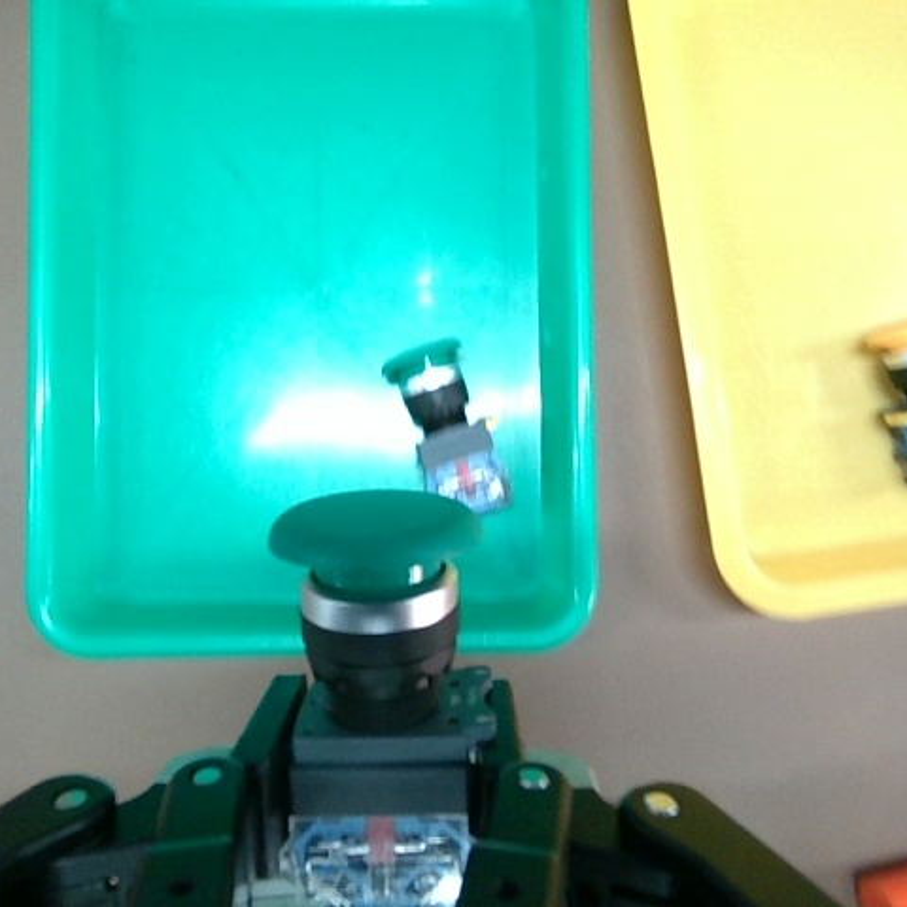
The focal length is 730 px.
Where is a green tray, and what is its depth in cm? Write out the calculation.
Position in the image: (290, 193)
Edge pixels: (33, 327), (590, 327)
Span in the image = 590 − 33 = 557 px
True span ≈ 24.6 cm
Depth = focal length × true span / span in the image = 730 × 24.6 / 557 = 32.2 cm
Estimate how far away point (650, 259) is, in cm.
35.3
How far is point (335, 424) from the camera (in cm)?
34.8
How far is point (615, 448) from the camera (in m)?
0.350
